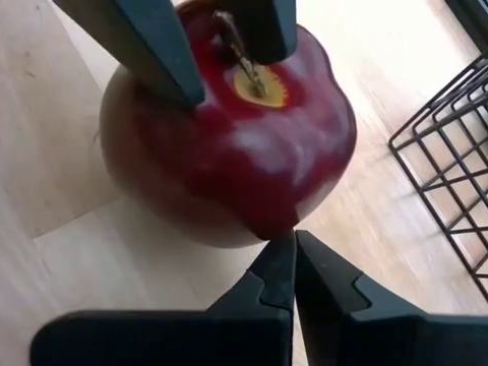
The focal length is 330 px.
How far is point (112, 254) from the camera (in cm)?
12.4
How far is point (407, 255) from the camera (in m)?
0.180
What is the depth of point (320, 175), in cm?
8.5
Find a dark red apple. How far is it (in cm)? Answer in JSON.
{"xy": [233, 164], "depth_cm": 7.5}
